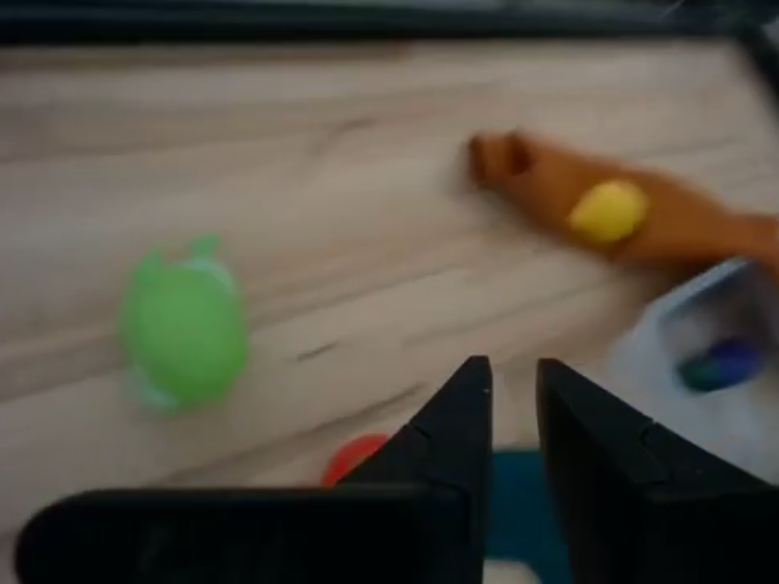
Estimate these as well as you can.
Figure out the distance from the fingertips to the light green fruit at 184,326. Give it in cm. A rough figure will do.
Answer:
about 18 centimetres
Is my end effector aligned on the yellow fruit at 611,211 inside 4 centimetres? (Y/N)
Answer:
N
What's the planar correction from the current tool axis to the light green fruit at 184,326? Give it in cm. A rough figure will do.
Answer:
left: 13 centimetres; down: 3 centimetres
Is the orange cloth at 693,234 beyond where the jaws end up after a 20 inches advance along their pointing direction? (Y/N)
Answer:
N
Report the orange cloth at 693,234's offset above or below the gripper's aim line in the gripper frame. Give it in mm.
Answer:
down: 35 millimetres
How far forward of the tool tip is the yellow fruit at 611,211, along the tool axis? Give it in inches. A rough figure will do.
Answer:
about 11 inches
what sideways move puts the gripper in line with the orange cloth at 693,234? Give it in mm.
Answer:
right: 159 millimetres
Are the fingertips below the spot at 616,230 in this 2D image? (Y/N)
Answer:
Y
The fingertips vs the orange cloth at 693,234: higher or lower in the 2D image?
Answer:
lower
